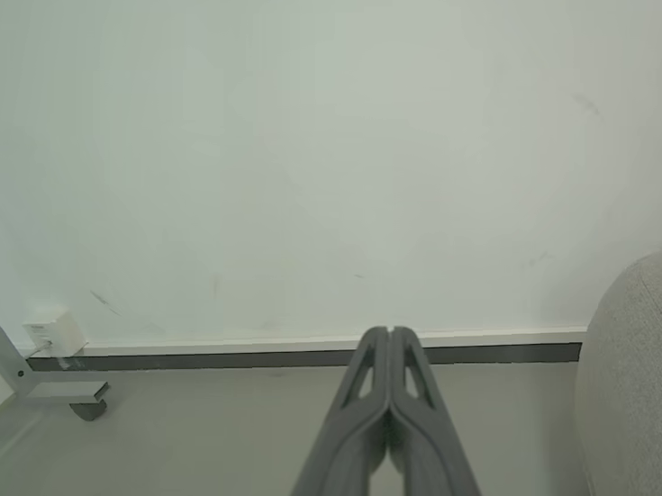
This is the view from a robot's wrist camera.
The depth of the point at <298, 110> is 66.8 cm.
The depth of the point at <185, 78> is 69.9 cm.
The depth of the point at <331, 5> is 60.0 cm.
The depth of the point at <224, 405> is 83.9 cm.
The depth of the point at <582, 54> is 53.0 cm.
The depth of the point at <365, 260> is 74.0 cm.
